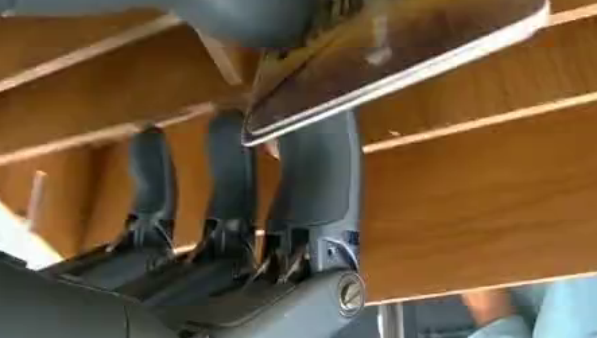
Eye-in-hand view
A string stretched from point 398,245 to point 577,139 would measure 7.6 cm.
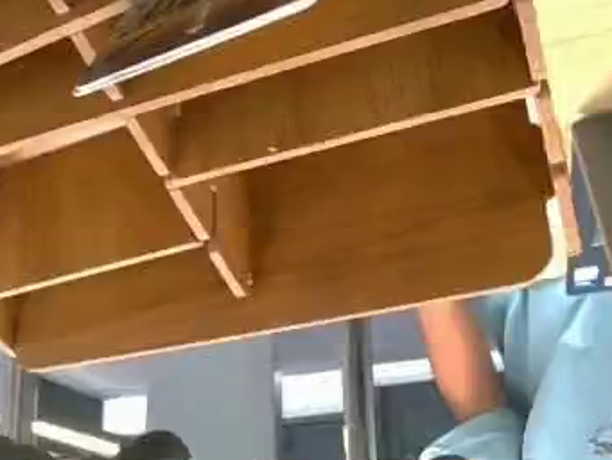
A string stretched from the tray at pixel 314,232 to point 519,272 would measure 7.1 cm.
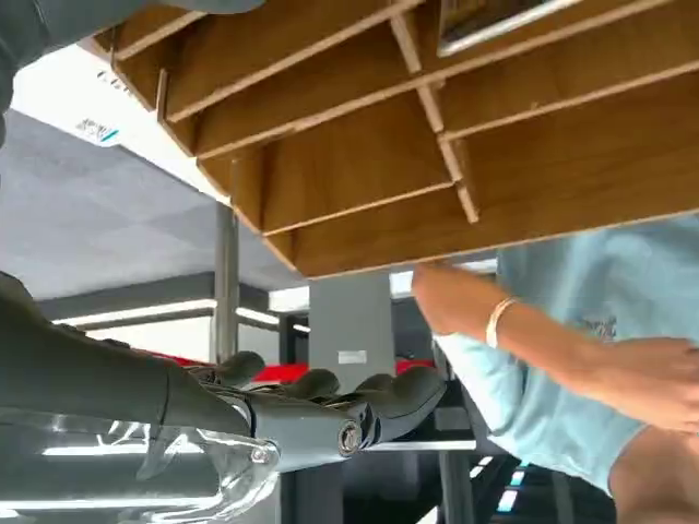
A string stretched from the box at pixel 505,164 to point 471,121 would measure 6.1 cm.
